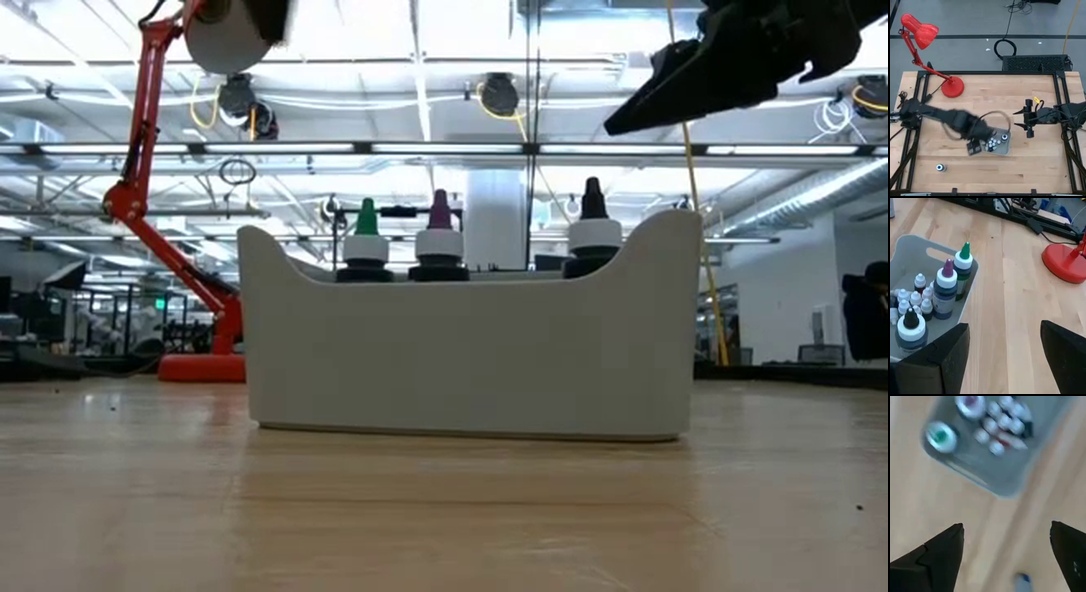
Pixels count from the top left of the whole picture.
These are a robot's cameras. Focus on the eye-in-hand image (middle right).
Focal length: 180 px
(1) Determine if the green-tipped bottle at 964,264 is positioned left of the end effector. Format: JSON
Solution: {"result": true}
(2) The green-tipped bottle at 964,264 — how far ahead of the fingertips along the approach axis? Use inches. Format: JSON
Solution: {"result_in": 6.7}
